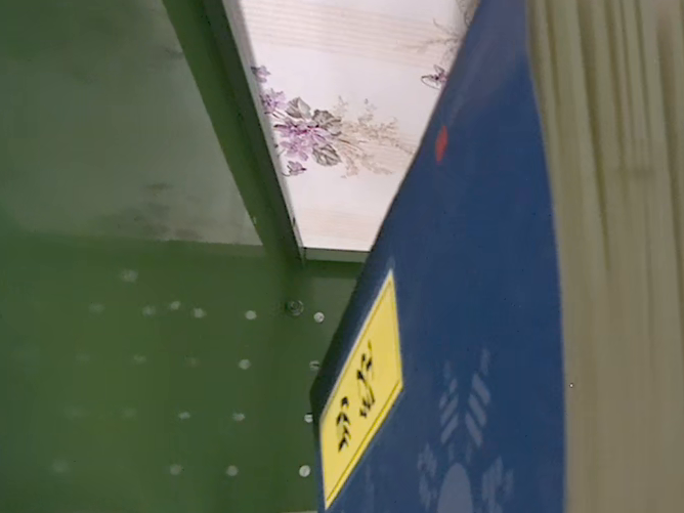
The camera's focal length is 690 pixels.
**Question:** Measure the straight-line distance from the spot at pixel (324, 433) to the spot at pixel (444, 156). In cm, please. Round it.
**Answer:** 10 cm

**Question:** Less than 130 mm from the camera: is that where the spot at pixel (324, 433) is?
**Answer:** No

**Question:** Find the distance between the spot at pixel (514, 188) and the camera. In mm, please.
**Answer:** 82 mm

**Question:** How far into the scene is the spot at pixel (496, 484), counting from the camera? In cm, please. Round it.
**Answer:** 8 cm

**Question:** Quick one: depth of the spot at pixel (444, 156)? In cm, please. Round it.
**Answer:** 11 cm

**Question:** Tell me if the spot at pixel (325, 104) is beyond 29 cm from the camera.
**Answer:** Yes

